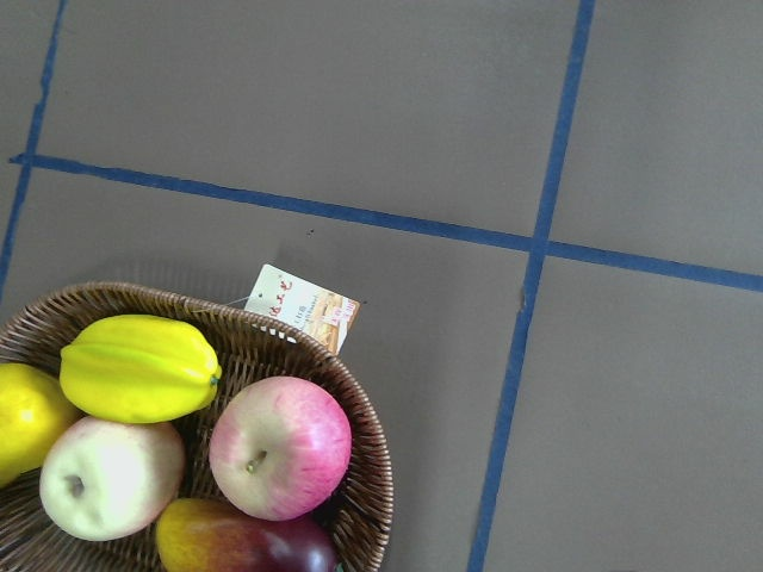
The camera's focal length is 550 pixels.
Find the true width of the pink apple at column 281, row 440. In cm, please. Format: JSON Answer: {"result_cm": 7.7}
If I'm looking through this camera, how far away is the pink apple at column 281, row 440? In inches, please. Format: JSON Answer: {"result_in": 12.0}
